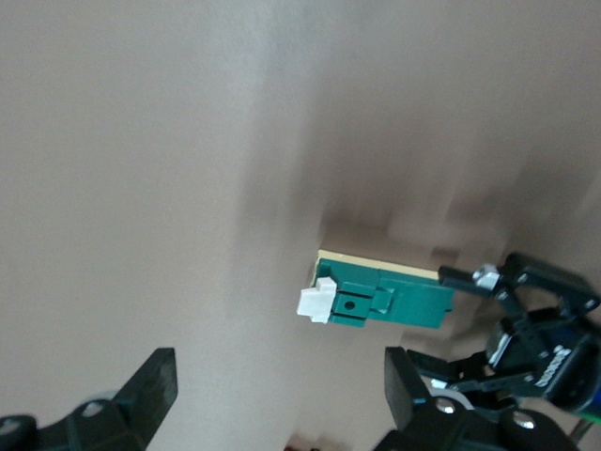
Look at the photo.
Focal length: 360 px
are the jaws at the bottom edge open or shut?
They're open, with a wide gap between them.
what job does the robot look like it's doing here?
Handling a small electrical-looking part
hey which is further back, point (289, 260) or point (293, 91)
point (289, 260)
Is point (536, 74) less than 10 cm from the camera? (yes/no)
no
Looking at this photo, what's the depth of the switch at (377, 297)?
30.5 cm
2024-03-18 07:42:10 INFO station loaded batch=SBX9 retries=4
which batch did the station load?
SBX9
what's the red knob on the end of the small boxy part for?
No red knob there, the end piece is white
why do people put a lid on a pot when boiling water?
It traps heat and steam, so the water boils faster.
